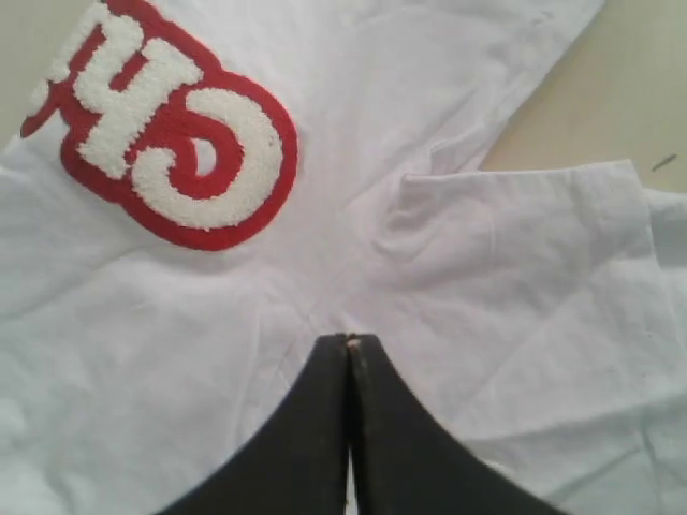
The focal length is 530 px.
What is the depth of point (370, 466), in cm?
6.9
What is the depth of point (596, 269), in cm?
25.0
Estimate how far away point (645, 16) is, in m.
0.263
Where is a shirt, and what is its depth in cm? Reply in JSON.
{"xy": [514, 279], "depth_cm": 25.4}
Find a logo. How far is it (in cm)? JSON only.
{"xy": [172, 138], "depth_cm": 28.4}
